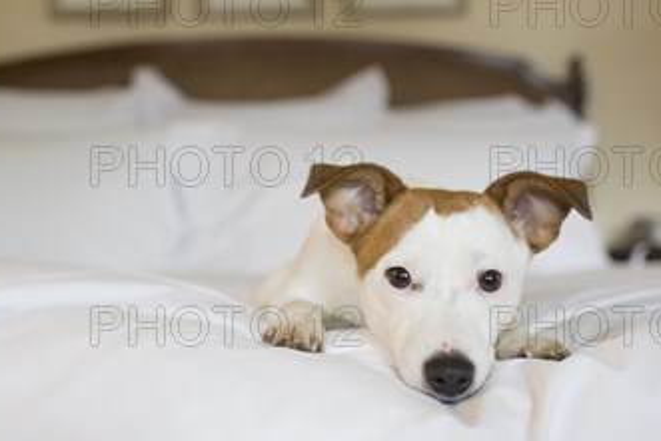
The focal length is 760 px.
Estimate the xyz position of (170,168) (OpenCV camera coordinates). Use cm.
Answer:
(-49, -16, 228)

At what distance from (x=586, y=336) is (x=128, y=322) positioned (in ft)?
2.24

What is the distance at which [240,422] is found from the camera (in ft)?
2.65

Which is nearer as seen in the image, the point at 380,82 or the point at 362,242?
the point at 362,242

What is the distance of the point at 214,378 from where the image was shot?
0.85 metres

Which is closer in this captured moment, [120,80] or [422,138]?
[422,138]

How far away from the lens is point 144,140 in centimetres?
225

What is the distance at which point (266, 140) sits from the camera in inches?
93.1

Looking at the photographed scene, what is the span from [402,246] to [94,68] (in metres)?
2.41

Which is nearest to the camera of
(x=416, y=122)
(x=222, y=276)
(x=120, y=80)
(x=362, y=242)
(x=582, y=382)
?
(x=582, y=382)

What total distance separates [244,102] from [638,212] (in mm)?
1840

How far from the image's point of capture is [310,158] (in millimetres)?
2264

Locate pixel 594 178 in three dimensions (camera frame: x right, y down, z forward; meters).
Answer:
(1.17, -0.19, 3.46)

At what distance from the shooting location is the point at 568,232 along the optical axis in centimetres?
225

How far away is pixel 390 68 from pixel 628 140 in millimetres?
1157

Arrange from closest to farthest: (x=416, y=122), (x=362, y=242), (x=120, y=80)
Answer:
(x=362, y=242) → (x=416, y=122) → (x=120, y=80)

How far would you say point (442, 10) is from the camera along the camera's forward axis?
347 centimetres

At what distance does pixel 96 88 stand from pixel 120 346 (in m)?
2.56

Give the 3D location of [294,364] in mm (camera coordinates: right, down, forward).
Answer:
(-43, 170, 893)

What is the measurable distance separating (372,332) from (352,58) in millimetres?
2221

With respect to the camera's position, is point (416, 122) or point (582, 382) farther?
point (416, 122)

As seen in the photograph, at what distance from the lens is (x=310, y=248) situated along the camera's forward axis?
1520 millimetres

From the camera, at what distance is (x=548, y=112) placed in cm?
277
